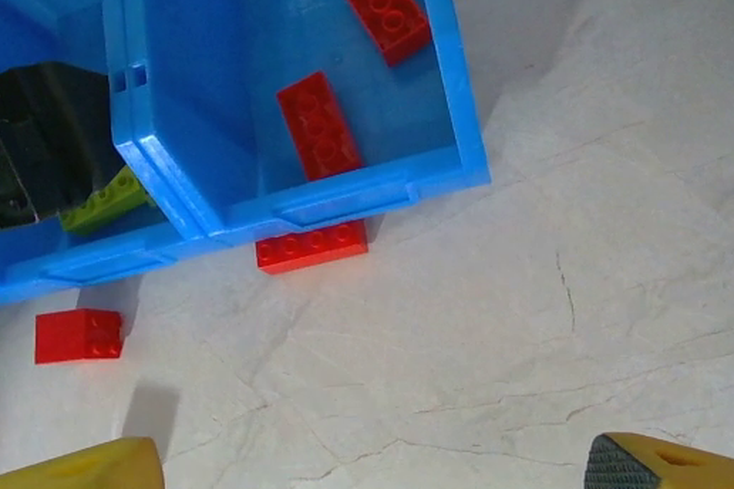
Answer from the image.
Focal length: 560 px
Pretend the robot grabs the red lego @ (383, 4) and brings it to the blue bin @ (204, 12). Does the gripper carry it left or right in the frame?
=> Left
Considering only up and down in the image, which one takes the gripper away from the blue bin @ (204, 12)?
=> Down
